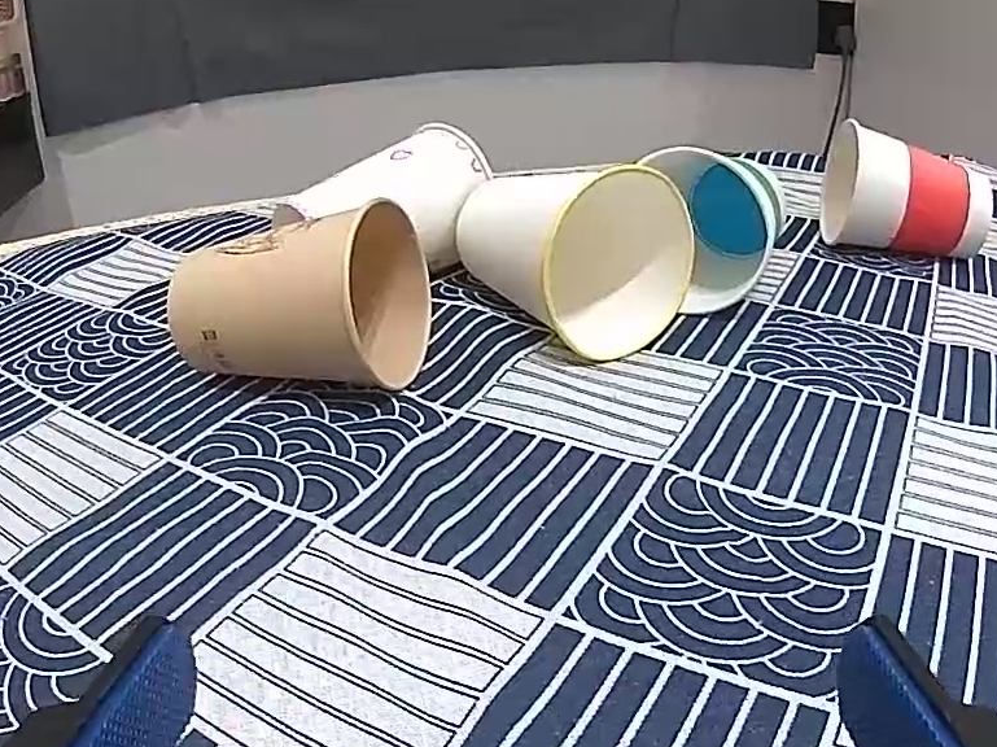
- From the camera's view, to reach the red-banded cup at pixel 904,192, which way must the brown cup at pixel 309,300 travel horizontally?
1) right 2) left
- 1)
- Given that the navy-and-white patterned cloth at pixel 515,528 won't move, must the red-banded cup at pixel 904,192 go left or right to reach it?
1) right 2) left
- 2)
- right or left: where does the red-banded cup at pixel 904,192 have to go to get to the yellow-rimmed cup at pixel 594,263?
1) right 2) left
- 2)
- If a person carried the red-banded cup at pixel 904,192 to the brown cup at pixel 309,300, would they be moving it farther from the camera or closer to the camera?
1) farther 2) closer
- 2)
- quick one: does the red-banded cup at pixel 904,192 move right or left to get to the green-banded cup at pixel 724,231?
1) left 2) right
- 1)
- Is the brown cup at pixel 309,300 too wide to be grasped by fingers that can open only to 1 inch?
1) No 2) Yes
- 2)
